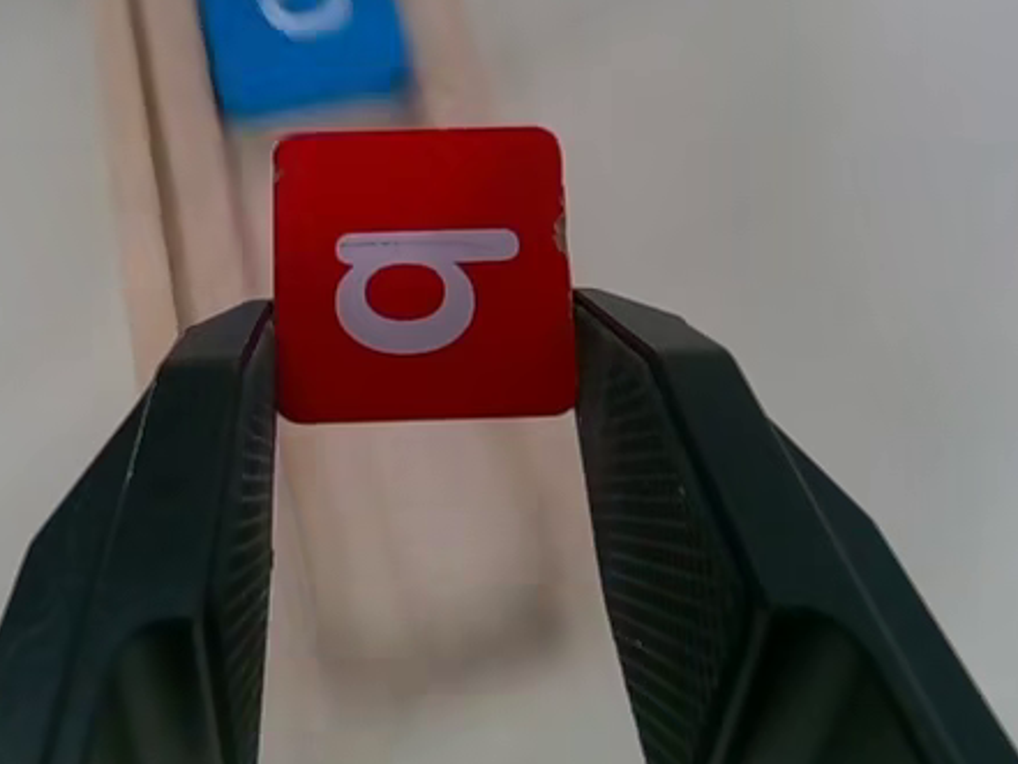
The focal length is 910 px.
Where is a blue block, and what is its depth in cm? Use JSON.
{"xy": [301, 19], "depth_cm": 14.8}
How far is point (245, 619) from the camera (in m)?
0.070
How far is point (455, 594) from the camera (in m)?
0.129
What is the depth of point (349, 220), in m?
0.101
